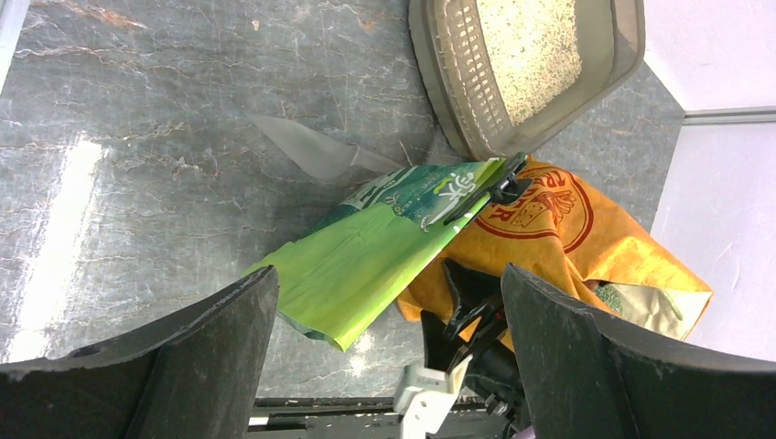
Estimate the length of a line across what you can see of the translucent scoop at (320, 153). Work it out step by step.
True size ~ 4.7 cm
Opposite edges: (312, 175), (327, 136)
Size in the image = sqrt((327 - 312)**2 + (175 - 136)**2) = 42 px
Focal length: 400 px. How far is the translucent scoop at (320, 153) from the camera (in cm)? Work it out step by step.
Distance = focal length * true size / size in the image = 400 * 4.7 / 42 = 44.8 cm
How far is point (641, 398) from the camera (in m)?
0.065
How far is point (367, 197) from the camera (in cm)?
38.9
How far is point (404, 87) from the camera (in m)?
0.484
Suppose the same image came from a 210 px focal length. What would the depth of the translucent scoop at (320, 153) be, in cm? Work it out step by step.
Distance = focal length * true size / size in the image = 210 * 4.7 / 42 = 23.5 cm
